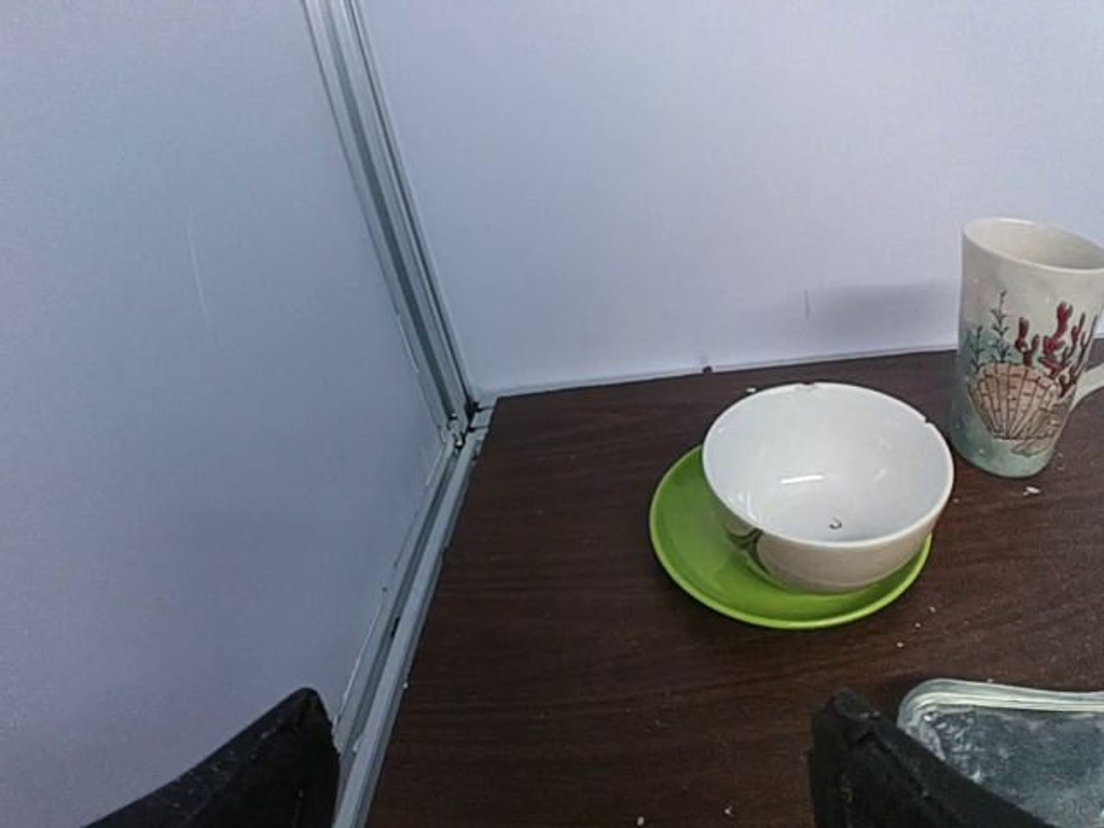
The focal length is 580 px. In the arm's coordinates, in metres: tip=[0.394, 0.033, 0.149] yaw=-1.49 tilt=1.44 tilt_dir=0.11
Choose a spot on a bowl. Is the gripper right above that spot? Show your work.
Bowl: at (830, 475)
Spot straight below the gripper: below the picture
Error right in the picture ≈ 0.121 m
Error up in the picture ≈ 0.186 m
Picture right, in the arm's axes = (cos(yaw), sin(yaw)) = (cos(-1.49), sin(-1.49)) = (0.081, -0.997)
Picture up, in the arm's axes = (-sin(yaw), cos(yaw)) = (0.997, 0.081)
Move = error right × picture right + error up × picture up = 0.121 × (0.081, -0.997) + 0.186 × (0.997, 0.081) = (0.195, -0.106) m
New position = tip + move = (0.394, 0.033) + (0.195, -0.106) = (0.589, -0.073) m
Distance to move = √(0.195² + (-0.106)²) = 0.222 m
Lined up (within 0.02 m)? 0.222 ≥ 0.02, so no
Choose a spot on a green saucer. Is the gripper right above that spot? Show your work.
Green saucer: at (696, 552)
Spot straight below the gripper: below the picture
Error right in the picture ≈ 0.041 m
Error up in the picture ≈ 0.160 m
Picture right, in the arm's axes = (cos(yaw), sin(yaw)) = (cos(-1.49), sin(-1.49)) = (0.081, -0.997)
Picture up, in the arm's axes = (-sin(yaw), cos(yaw)) = (0.997, 0.081)
Move = error right × picture right + error up × picture up = 0.041 × (0.081, -0.997) + 0.160 × (0.997, 0.081) = (0.163, -0.028) m
New position = tip + move = (0.394, 0.033) + (0.163, -0.028) = (0.557, 0.005) m
Distance to move = √(0.163² + (-0.028)²) = 0.165 m
Lined up (within 0.02 m)? 0.165 ≥ 0.02, so no
